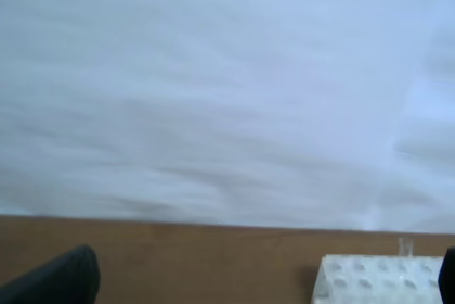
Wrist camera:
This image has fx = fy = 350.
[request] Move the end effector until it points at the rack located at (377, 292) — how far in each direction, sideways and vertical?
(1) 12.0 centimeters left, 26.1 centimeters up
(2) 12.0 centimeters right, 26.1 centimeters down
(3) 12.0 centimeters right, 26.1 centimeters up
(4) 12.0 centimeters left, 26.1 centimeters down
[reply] (2) 12.0 centimeters right, 26.1 centimeters down
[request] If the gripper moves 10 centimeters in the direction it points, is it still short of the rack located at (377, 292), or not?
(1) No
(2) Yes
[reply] (2) Yes
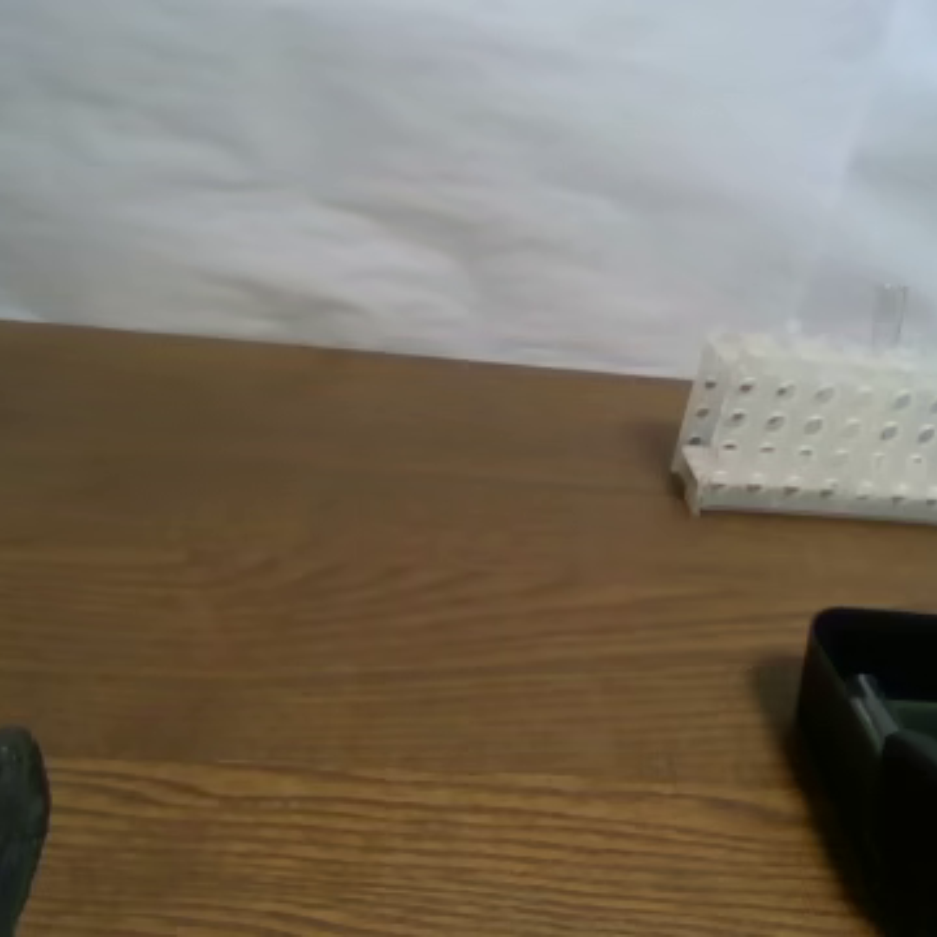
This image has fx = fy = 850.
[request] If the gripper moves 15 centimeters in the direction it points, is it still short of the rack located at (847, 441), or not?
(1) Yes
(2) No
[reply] (1) Yes
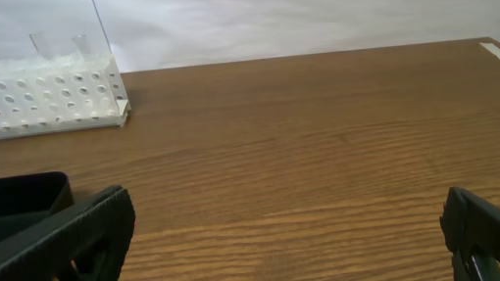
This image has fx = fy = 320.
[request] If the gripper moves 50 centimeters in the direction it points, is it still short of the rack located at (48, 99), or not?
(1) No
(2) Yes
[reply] (1) No
